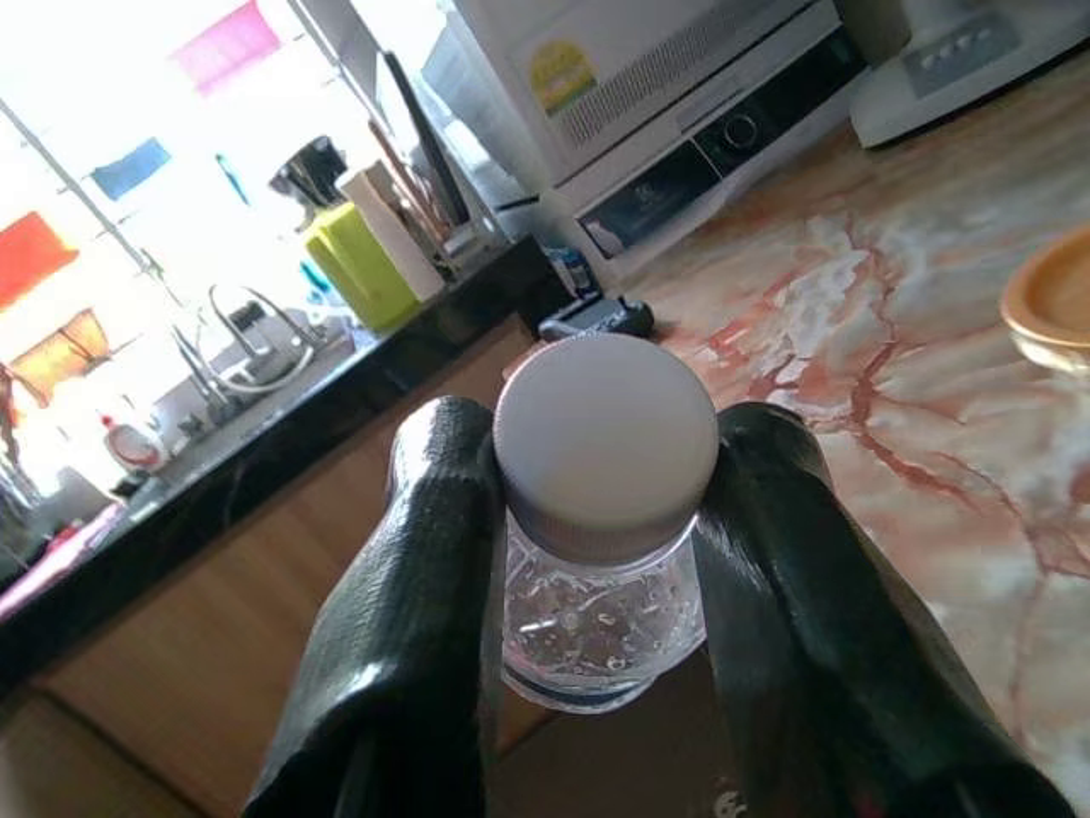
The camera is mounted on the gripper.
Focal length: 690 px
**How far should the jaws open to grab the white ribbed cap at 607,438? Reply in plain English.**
The breadth of the white ribbed cap at 607,438 is about 0.028 m.

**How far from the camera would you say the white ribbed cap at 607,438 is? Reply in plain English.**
The distance from the camera to the white ribbed cap at 607,438 is 0.087 m.

